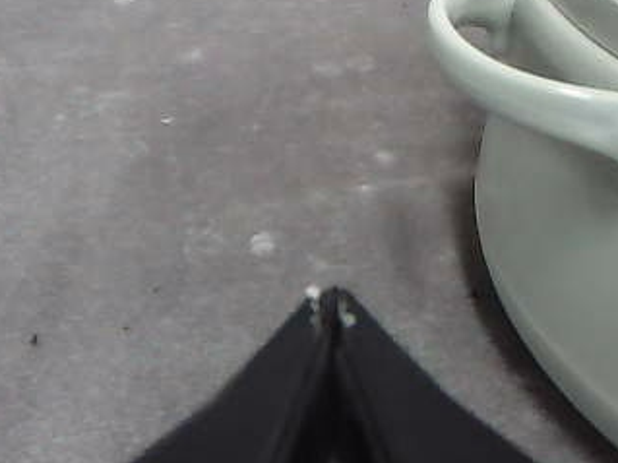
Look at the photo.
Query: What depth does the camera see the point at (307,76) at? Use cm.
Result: Somewhere near 42.9 centimetres.
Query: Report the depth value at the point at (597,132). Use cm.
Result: About 18.0 centimetres from the camera.
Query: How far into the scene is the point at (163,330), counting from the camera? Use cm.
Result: It's roughly 29.8 centimetres from the lens.
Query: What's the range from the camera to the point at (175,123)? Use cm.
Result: Close to 39.6 centimetres.
